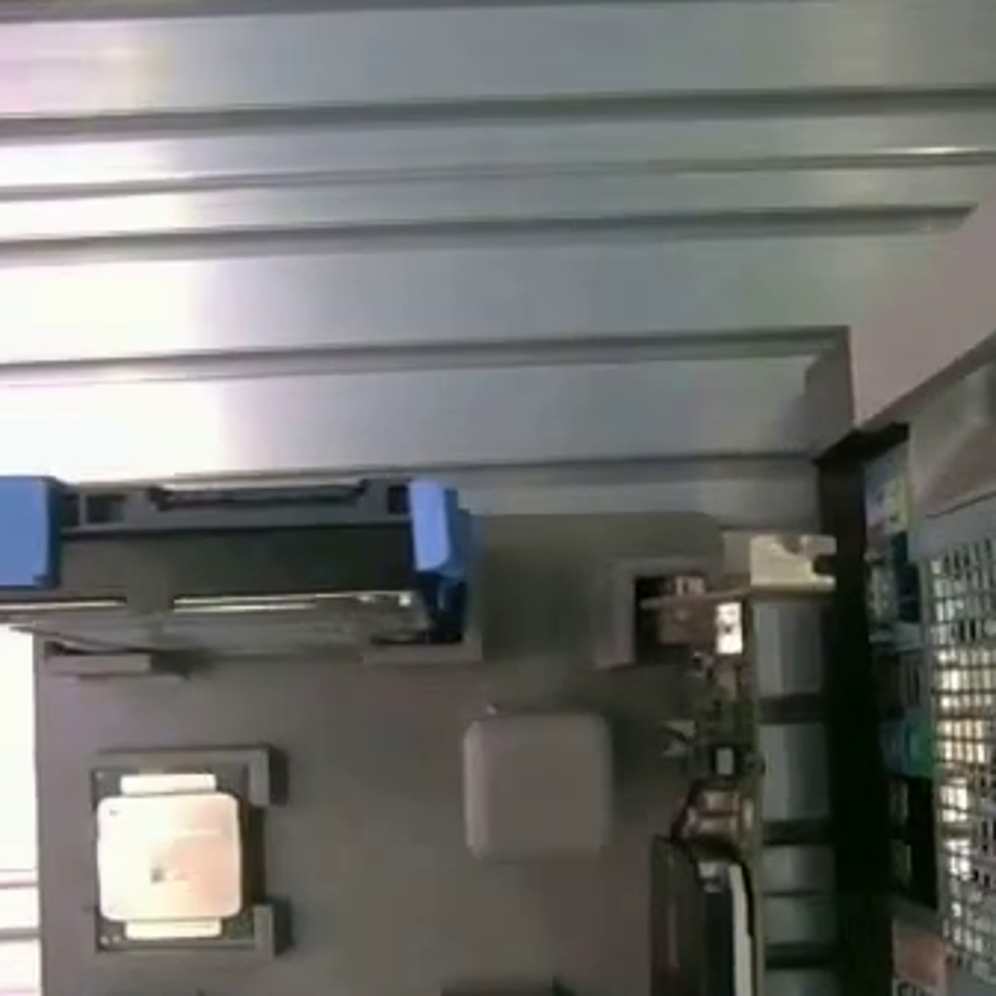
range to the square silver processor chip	35 cm
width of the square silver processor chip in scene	4 cm
